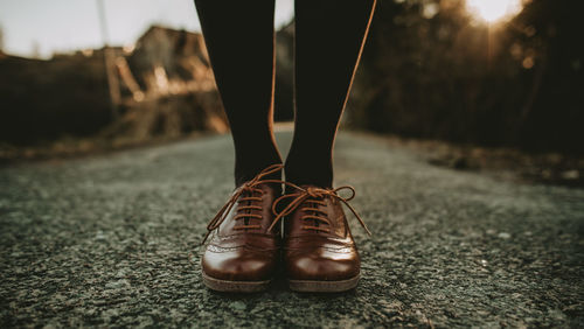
Tell me how far into the scene the brown leather shoe seen at 244,238 sits, measured from the camera. [millimetres] Answer: Approx. 481 mm
Could you check if the shoe toe cap seen at 238,265 is closer to the camera than 1100 mm? Answer: Yes
Depth reading at the shoe sole seen at 324,286, in millimetres? Answer: Approx. 448 mm
distance from camera to the shoelace bow seen at 313,200, in millimetres? Answer: Approx. 527 mm
depth from camera for the shoe pair seen at 269,246
[millimetres] Answer: Approx. 481 mm
What's the camera depth reading for the spot at pixel 332,60, in millimetres? Answer: Approx. 499 mm
Compute the depth of the spot at pixel 325,98 in camera coordinates. [millimetres] Answer: Approx. 517 mm
i need the depth for the spot at pixel 319,226
[millimetres] Answer: Approx. 504 mm
